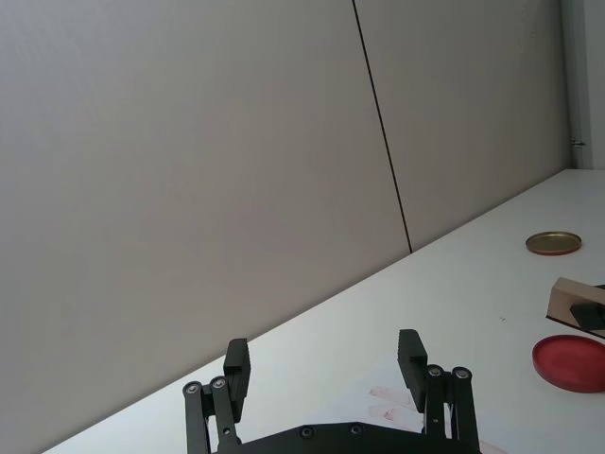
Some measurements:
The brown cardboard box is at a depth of 27.4 cm.
